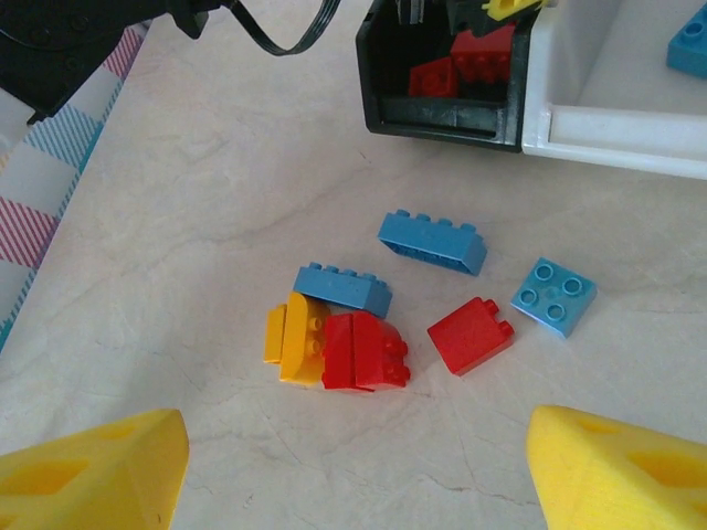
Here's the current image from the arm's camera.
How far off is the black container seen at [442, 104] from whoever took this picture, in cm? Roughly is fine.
27 cm
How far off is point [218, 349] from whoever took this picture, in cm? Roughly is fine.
38 cm
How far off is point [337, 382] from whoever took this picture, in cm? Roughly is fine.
27 cm
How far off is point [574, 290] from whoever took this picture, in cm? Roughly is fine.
23 cm
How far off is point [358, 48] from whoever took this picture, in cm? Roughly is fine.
29 cm
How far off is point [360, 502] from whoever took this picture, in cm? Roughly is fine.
27 cm
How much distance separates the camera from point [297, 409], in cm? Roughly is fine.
32 cm
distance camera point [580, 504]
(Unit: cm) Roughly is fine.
7 cm
